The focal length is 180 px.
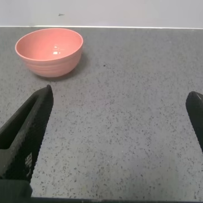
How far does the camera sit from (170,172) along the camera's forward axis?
0.855ft

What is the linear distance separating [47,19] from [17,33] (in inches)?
4.30

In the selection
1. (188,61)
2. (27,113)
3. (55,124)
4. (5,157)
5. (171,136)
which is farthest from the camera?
(188,61)

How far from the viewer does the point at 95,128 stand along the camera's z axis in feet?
1.049

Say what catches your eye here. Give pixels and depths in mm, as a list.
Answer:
- pink bowl (50, 50): 455 mm

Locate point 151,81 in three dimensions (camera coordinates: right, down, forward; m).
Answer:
(0.113, -0.046, 0.412)

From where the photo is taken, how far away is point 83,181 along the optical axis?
0.254 m

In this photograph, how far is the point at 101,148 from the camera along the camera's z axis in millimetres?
291

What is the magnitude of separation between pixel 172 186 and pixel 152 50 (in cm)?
37.2

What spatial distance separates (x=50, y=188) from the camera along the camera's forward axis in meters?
0.249

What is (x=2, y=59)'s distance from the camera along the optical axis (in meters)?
0.490

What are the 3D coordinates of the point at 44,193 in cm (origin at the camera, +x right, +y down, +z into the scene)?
(-7.6, 12.3, 24.5)

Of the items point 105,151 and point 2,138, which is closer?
point 2,138

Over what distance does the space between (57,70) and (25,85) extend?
88mm

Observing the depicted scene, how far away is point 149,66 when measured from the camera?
17.83 inches

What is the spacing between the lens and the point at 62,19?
61.4 cm

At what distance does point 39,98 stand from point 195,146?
0.274 m

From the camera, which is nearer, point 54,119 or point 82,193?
point 82,193
